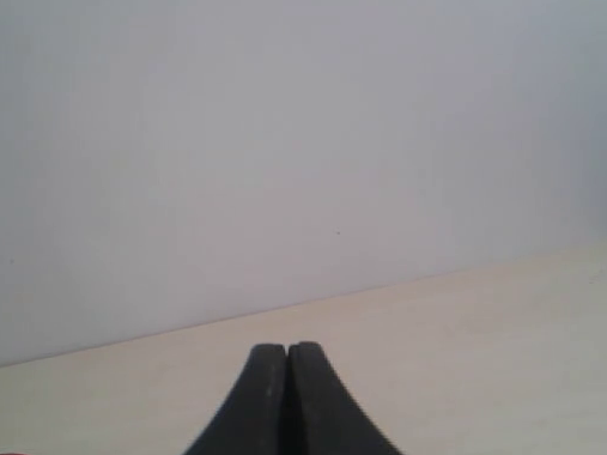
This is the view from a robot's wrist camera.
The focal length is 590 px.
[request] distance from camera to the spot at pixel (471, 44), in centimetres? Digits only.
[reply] 55
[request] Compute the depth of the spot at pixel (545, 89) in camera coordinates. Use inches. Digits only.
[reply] 23
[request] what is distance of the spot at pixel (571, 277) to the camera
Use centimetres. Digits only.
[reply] 64
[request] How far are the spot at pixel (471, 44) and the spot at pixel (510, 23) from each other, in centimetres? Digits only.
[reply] 4
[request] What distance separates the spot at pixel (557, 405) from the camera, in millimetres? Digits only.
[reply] 463
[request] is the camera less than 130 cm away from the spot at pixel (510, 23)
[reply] yes
